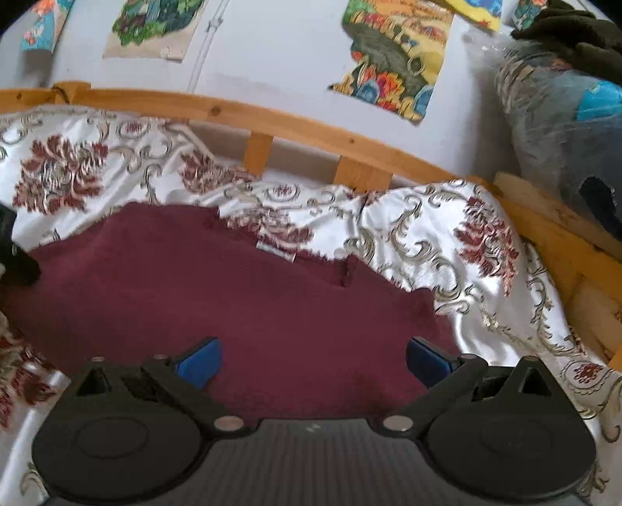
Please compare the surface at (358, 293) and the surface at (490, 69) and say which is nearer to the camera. surface at (358, 293)
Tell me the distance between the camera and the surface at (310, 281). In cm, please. 30.4
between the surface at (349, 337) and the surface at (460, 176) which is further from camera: surface at (460, 176)
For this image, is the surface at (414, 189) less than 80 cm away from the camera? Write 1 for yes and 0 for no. 1
